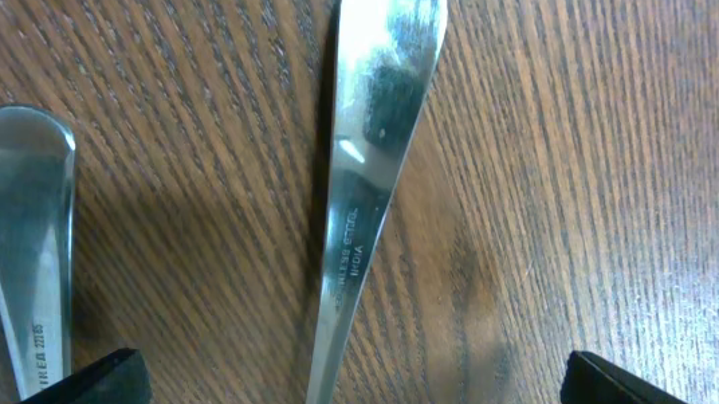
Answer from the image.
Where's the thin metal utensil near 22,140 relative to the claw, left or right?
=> Left
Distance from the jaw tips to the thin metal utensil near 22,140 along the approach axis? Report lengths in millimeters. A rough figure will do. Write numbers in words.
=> Seven millimetres
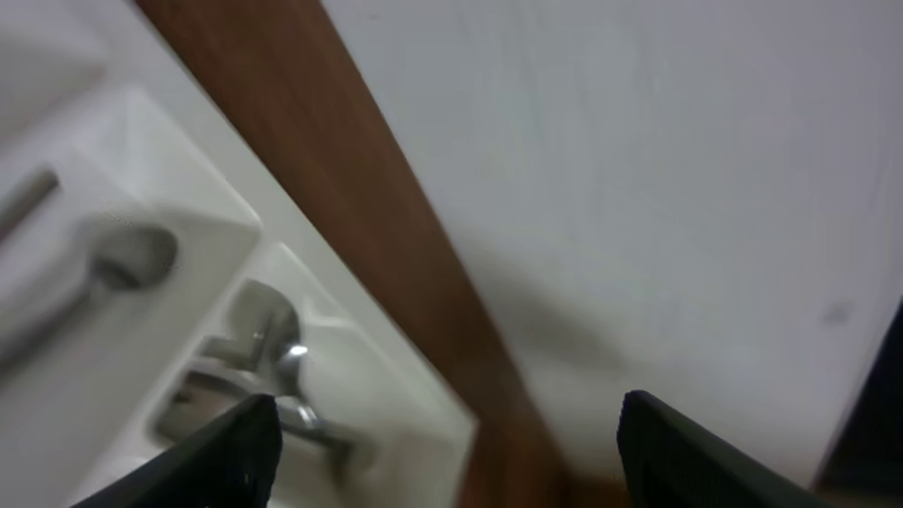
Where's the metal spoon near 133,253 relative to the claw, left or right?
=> Left
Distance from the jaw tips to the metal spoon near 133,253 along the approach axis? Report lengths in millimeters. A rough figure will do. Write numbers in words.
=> One hundred five millimetres
